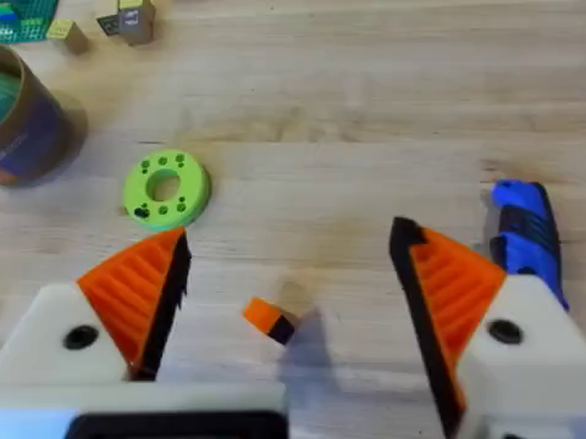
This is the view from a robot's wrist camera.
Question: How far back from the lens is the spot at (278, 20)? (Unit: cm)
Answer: Around 54.8 cm

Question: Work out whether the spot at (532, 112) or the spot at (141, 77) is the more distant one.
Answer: The spot at (141, 77)

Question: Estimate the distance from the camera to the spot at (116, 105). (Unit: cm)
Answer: Around 53.3 cm

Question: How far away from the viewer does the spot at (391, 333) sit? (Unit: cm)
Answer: Around 40.3 cm

